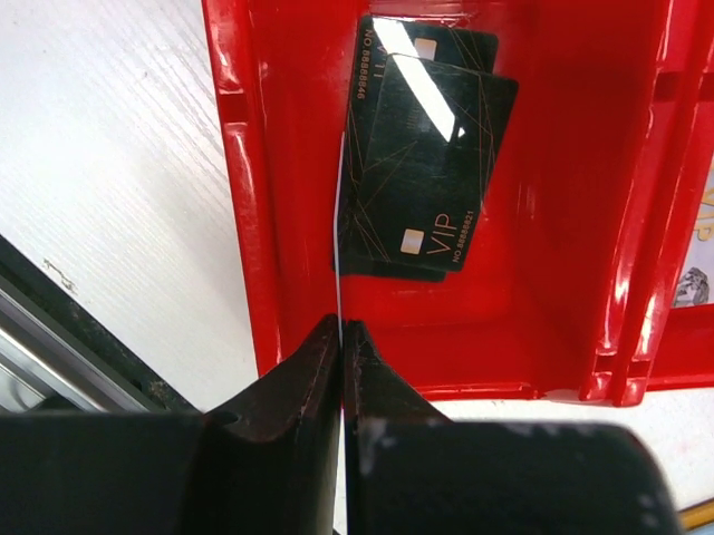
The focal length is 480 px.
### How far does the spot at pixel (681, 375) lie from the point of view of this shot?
around 21.1 cm

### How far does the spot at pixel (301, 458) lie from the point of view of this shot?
around 6.4 cm

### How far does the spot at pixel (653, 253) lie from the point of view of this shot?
around 14.2 cm

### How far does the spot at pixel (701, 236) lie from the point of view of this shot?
around 22.0 cm

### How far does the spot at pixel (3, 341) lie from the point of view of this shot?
around 24.4 cm

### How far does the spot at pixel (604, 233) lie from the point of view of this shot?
around 14.9 cm

